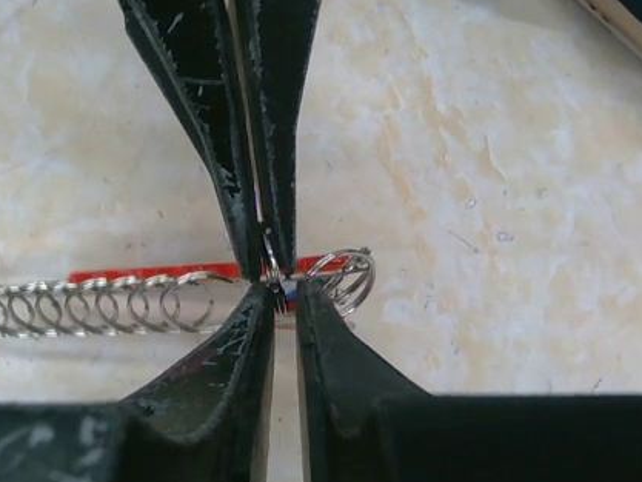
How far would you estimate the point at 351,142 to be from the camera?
0.304m

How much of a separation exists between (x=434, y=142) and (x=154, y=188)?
148 millimetres

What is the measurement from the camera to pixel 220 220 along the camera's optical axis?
274mm

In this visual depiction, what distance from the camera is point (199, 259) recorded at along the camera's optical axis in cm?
26.7

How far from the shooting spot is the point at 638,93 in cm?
37.9

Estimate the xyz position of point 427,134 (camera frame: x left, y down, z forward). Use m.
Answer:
(-0.056, -0.057, 0.320)

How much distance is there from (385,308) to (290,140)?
17.8 centimetres

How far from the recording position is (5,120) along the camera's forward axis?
251mm

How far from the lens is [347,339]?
10.6 centimetres

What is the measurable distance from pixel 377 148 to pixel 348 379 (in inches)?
9.13

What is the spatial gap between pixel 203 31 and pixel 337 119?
0.655 feet

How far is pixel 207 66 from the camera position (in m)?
0.113

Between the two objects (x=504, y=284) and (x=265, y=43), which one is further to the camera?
(x=504, y=284)

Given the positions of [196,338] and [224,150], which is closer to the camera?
[224,150]

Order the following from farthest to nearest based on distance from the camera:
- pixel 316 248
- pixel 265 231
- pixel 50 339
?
pixel 316 248, pixel 50 339, pixel 265 231

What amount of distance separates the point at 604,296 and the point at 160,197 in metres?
0.243

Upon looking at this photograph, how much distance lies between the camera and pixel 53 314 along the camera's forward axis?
241mm

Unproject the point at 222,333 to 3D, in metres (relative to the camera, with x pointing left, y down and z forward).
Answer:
(0.018, 0.016, 0.108)

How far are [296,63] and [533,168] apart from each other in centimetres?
25.5

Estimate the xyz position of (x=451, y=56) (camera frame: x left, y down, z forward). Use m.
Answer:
(-0.074, -0.104, 0.337)

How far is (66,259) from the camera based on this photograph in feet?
0.814

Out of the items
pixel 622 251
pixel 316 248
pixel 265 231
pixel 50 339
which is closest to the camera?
pixel 265 231
